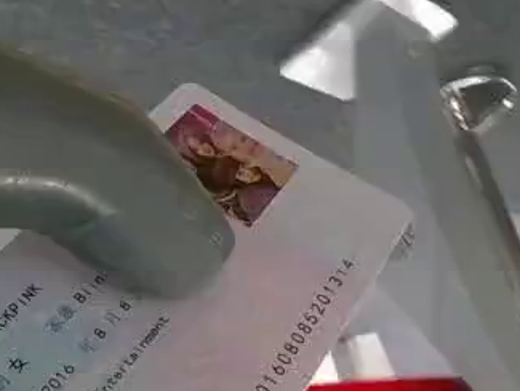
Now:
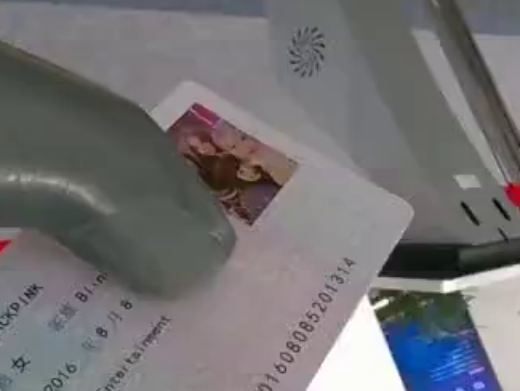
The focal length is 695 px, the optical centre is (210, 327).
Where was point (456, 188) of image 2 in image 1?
out of view
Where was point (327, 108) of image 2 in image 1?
[409, 290]
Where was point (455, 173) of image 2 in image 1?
out of view
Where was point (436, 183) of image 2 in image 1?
[514, 377]
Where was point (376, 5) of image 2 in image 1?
[460, 205]
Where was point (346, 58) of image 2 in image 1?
[433, 250]
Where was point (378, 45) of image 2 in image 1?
[462, 242]
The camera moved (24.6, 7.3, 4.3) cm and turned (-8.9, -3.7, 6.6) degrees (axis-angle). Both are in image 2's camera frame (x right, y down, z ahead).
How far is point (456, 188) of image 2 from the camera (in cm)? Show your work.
Match in image 1: out of view, so can't triangulate
Depth by eye ≈ 118.1 cm
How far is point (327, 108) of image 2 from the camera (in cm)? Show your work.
Match in image 1: (409, 290)
Lens distortion: small
Corrected for the turn = (409, 290) rotated by (8.9, 3.7, -6.6) degrees = (452, 152)
Disparity in x = 452 - 327 = 125 px
Pixels from centre = 452 - 210 = 242 px
Depth = (focal length * move right - pixels from centre * move ahead) / disparity = (695 * 24.6 - 242 * 4.3) / 125 = (17097 - 1040.6) / 125 = 16056.4 / 125 = 128.5 cm
